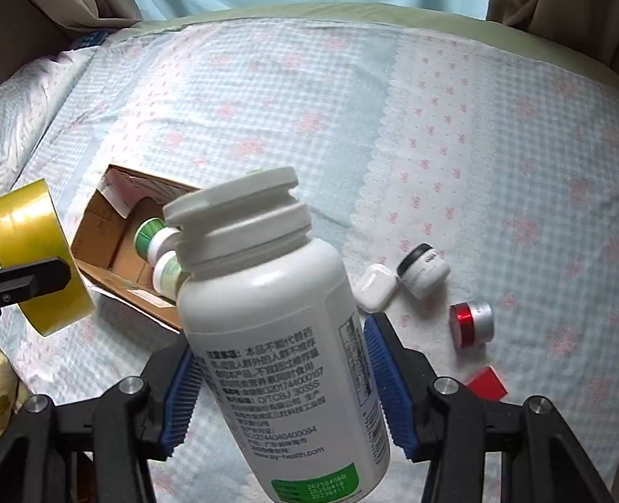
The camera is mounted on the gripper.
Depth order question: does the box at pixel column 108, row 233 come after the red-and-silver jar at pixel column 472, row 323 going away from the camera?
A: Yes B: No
A: Yes

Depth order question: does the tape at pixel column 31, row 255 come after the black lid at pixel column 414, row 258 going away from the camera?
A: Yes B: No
B: No

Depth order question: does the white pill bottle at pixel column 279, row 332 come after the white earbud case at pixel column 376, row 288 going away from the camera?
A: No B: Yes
A: No

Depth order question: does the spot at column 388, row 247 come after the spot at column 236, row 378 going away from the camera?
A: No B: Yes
B: Yes

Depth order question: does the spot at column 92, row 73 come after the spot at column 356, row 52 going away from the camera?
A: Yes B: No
A: Yes

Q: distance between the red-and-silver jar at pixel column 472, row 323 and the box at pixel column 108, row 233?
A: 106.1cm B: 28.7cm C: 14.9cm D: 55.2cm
D: 55.2cm

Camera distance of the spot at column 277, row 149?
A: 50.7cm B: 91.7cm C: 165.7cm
A: 50.7cm

